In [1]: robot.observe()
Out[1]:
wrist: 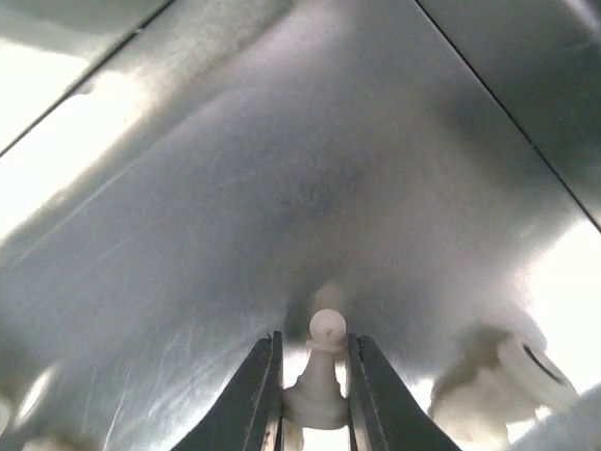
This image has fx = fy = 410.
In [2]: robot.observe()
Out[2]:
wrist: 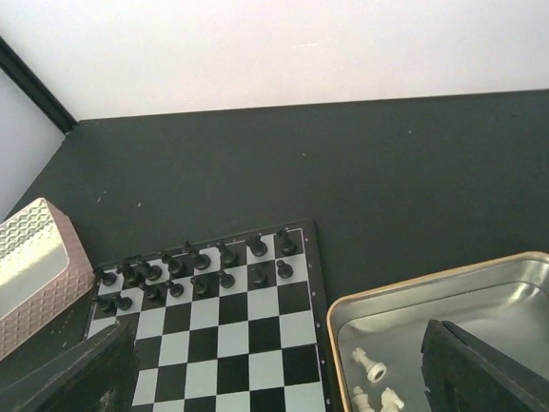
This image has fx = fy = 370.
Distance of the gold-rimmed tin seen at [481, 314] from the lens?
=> 31.6 centimeters
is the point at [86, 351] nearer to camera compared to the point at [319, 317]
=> yep
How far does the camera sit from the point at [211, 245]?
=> 43.1 centimeters
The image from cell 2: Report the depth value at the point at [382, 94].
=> 54.0 centimeters
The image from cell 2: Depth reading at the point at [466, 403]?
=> 7.6 centimeters
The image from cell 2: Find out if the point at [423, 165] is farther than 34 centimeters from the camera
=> yep
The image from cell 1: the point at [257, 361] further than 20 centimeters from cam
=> nope
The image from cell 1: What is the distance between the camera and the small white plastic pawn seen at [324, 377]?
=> 9.1 centimeters
